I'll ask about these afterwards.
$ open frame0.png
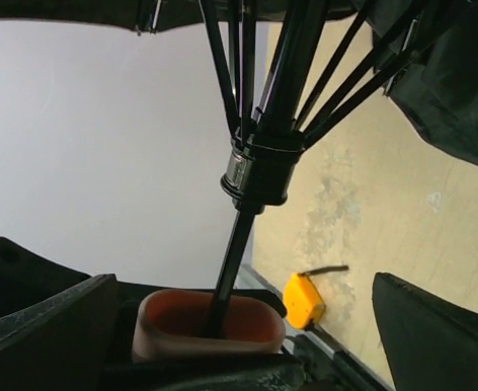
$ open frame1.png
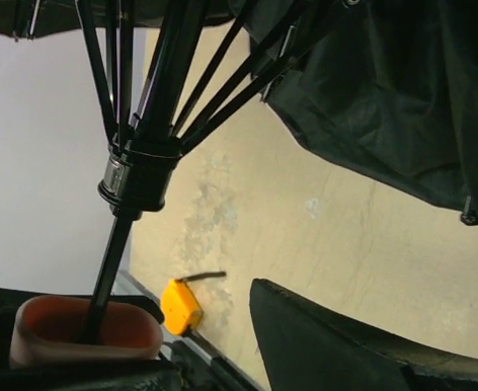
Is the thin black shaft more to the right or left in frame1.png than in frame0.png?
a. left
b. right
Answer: a
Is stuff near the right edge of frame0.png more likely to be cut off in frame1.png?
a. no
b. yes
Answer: a
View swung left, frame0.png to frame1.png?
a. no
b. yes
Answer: a
